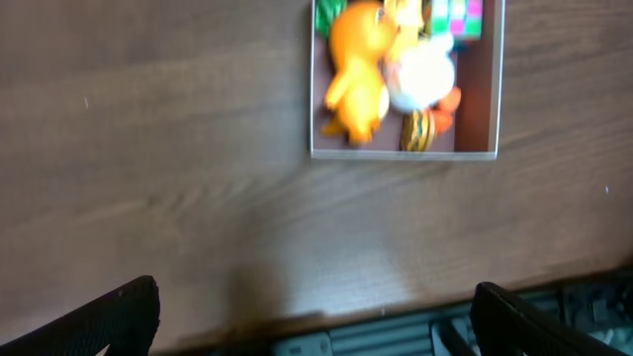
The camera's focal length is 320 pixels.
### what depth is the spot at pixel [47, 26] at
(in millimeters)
381 mm

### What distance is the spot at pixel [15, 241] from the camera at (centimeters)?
39.7 cm

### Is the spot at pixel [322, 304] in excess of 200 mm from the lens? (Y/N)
Y

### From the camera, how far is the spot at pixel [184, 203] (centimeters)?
40.3 cm

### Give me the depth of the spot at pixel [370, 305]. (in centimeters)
42.5 cm

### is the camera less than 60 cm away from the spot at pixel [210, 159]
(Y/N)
Y

